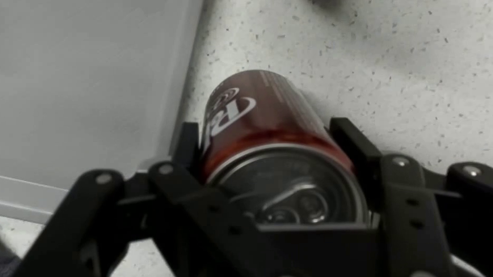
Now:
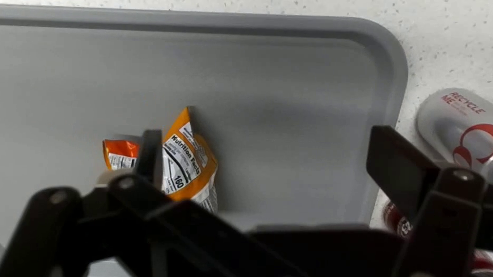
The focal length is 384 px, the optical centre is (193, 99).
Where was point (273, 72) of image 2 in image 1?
out of view
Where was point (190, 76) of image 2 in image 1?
out of view
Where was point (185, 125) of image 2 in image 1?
out of view
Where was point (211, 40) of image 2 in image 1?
out of view
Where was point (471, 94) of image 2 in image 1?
out of view
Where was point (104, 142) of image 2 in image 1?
out of view
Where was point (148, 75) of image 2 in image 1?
out of view
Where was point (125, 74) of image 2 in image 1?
out of view
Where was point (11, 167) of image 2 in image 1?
out of view
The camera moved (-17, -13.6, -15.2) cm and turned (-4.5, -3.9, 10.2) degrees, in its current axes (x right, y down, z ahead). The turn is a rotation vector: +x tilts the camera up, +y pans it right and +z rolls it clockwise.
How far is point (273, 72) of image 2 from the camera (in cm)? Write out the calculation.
Match in image 1: out of view, so can't triangulate
Depth ≈ 34.3 cm
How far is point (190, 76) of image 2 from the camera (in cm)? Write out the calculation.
Match in image 1: out of view, so can't triangulate
Depth ≈ 34.6 cm
